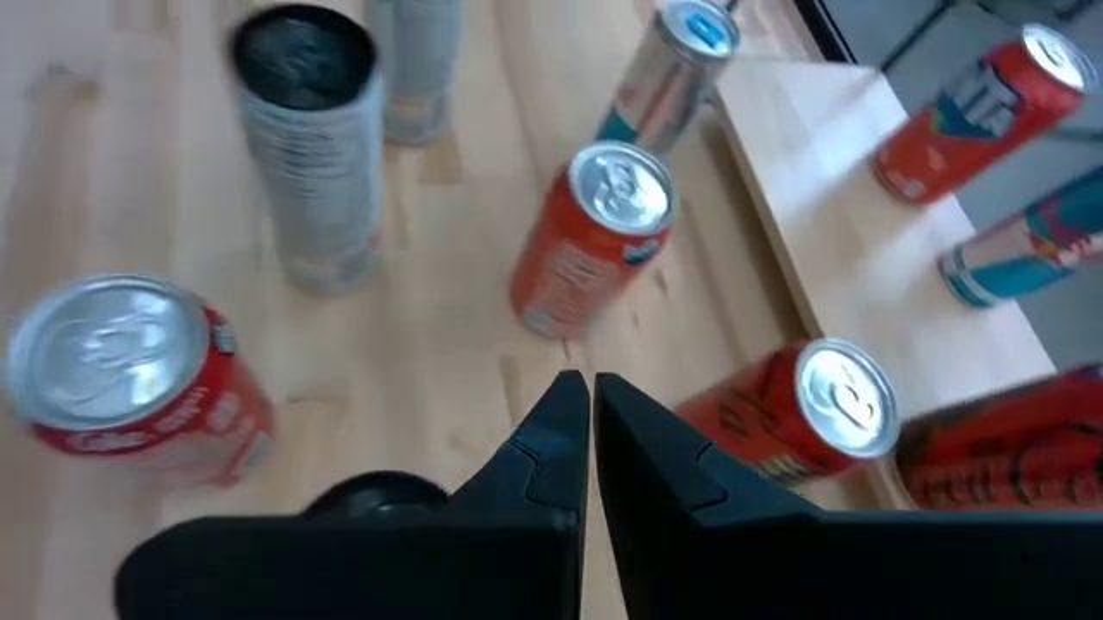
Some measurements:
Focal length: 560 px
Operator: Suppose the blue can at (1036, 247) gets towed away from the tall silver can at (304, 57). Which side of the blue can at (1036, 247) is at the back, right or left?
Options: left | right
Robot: left
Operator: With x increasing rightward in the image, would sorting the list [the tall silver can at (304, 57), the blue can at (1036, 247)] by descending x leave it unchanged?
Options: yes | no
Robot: no
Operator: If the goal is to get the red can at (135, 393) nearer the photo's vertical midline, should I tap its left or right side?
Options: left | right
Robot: left
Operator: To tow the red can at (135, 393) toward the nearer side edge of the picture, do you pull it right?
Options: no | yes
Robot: no
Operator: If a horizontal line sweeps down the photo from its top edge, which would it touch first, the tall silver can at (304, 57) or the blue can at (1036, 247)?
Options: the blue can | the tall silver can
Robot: the tall silver can
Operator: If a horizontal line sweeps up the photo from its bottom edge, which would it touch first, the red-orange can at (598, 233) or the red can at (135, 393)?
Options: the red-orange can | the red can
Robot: the red can
